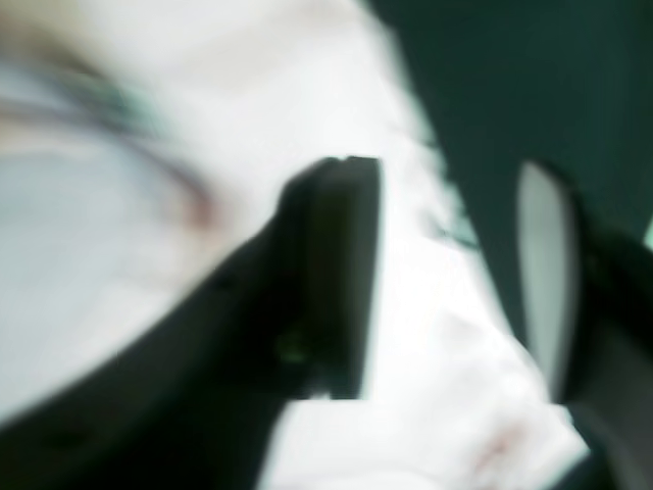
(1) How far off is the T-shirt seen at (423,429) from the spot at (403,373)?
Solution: approximately 1.8 in
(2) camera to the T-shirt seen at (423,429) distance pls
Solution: approximately 12.0 in
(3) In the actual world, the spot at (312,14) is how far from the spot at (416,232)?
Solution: approximately 4.3 in
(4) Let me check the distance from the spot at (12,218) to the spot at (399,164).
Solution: approximately 5.6 in
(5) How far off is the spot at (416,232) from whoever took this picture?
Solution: approximately 10.4 in
